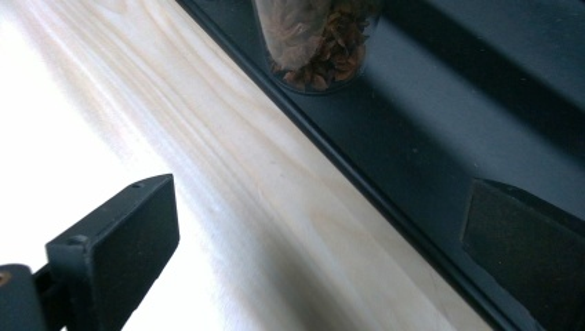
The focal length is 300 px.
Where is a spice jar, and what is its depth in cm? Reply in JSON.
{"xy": [318, 31], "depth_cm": 14.0}
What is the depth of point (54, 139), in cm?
18.4
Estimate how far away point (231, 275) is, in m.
0.152
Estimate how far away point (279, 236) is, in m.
0.158
